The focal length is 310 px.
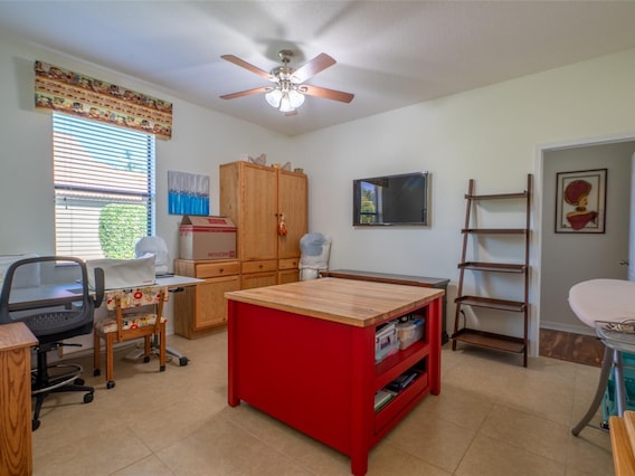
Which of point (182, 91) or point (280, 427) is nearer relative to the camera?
point (280, 427)

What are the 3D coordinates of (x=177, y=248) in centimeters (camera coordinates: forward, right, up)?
(378, -164, -13)

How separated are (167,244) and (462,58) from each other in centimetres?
354

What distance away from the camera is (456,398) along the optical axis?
7.26ft

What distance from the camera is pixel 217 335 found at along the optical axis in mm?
3667

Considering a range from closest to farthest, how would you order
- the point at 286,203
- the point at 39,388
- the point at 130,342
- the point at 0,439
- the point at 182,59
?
the point at 0,439
the point at 39,388
the point at 182,59
the point at 130,342
the point at 286,203

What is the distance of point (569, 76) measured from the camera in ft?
9.01

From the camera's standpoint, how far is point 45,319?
2215 mm

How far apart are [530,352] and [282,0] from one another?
3.64 m

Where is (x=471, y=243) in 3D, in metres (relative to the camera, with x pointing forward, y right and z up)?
(3.32, 1.66, -0.05)

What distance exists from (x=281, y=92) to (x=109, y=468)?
2.63m

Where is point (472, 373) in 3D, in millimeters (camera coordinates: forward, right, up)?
(2629, 1326, -1160)

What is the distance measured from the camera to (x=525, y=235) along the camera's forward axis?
2920 mm

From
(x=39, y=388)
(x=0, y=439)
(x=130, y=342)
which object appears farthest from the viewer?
(x=130, y=342)

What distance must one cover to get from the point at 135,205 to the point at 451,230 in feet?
11.3

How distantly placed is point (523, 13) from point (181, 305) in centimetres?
405

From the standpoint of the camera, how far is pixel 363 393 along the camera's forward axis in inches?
59.0

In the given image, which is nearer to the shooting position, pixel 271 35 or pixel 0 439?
pixel 0 439

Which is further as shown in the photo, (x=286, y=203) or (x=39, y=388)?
(x=286, y=203)

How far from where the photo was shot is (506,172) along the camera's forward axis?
3.10 m

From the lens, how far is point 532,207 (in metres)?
2.95

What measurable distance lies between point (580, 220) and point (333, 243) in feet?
10.2

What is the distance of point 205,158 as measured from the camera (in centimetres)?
399
